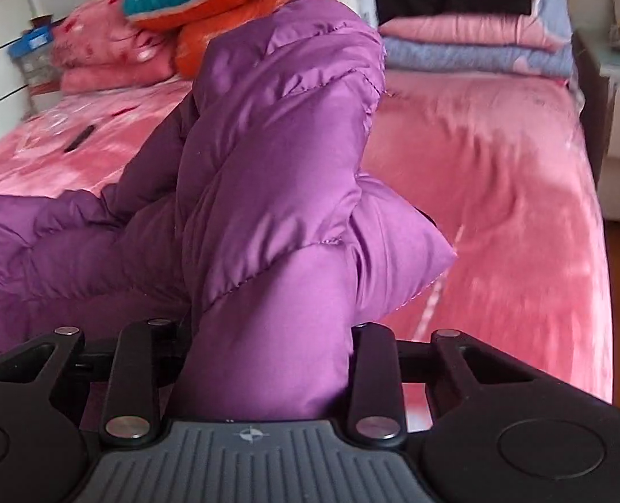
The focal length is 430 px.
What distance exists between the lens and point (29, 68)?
183.9cm

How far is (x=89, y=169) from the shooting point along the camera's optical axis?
2.482 ft

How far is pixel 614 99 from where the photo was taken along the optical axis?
0.72 metres

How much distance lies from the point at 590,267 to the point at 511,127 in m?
0.34

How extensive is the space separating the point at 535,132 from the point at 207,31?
2.882ft

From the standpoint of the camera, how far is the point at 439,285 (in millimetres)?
416

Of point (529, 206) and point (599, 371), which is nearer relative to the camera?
point (599, 371)

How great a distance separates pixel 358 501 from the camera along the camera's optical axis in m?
0.05

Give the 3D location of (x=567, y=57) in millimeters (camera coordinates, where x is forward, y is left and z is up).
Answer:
(724, -566, 392)

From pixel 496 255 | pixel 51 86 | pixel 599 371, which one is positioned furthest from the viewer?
pixel 51 86

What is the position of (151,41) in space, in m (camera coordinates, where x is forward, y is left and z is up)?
(1.186, 0.503, 0.671)

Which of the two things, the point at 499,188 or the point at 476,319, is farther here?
the point at 499,188

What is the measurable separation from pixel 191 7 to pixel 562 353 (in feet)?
3.69

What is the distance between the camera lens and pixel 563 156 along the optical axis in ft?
1.92

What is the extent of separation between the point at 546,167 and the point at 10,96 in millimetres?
2561

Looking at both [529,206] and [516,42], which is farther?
[516,42]

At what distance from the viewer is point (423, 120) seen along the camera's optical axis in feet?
2.36

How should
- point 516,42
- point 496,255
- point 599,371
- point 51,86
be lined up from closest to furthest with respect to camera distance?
point 599,371 → point 496,255 → point 516,42 → point 51,86

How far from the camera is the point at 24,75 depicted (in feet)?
6.31

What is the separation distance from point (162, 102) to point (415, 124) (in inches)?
26.91

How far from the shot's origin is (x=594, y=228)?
0.48m

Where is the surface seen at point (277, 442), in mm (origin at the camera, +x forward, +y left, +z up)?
(61, 4, -29)

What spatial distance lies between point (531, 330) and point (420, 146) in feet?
1.25
